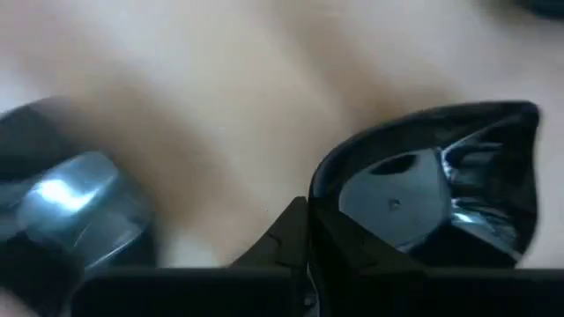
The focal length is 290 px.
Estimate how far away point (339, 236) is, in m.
0.07
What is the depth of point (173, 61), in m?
0.10
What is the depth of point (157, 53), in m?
0.10
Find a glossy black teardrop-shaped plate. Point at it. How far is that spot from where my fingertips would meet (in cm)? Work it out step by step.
Where the fingertips would meet: pixel (311, 208), depth ≈ 10.9 cm
Glossy black teardrop-shaped plate: pixel (427, 179), depth ≈ 10.3 cm
Forward = object depth - fingertip depth = 10.3 - 10.9 = -0.6 cm
Right of the fingertips ≈ 4.2 cm
Down from the fingertips ≈ -1.1 cm
Total distance = √(forward² + right² + down²) = √((-0.6)² + 4.2² + (-1.1)²) = 4.4 cm
